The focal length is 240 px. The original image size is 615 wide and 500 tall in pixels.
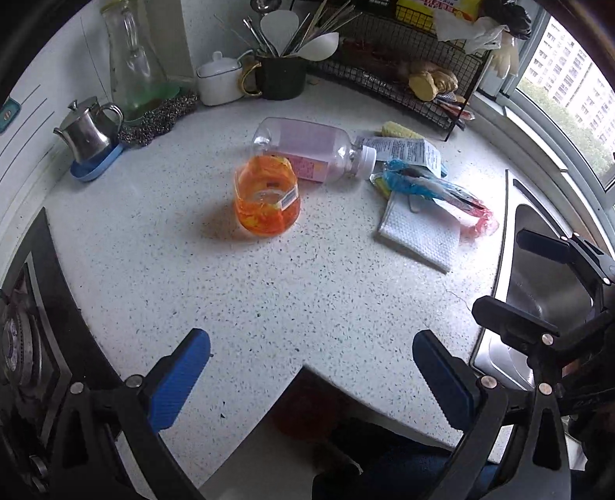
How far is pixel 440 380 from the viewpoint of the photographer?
0.07m

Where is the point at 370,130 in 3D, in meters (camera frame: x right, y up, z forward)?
(0.095, 0.181, 0.323)

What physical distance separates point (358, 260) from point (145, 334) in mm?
220

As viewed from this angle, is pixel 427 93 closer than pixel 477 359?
No

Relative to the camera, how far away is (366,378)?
18.1 centimetres

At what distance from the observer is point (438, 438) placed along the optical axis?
15.3 centimetres

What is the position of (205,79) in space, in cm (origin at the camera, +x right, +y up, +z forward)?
(-15.7, 26.6, 27.7)

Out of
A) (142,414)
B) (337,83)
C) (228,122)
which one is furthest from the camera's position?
(337,83)

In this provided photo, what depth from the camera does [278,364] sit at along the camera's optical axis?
0.18 metres

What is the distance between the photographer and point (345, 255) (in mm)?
230

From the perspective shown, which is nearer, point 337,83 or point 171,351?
point 171,351

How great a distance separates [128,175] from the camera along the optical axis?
26.2 centimetres

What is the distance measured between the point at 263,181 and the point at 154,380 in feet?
0.57

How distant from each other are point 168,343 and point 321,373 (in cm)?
14.0

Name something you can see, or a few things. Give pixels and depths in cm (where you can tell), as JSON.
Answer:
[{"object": "orange plastic cup", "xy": [267, 203], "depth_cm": 18.9}, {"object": "clear pink bottle", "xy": [310, 150]}, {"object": "small teapot", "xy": [89, 133]}, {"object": "white speckled counter", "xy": [267, 287], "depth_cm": 21.1}, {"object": "white folded napkin", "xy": [421, 236], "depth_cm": 23.6}, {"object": "red bin", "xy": [306, 412]}]

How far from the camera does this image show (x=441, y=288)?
221 mm

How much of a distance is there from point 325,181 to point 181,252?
0.17 m

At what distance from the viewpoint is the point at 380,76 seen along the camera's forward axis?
13.44 inches
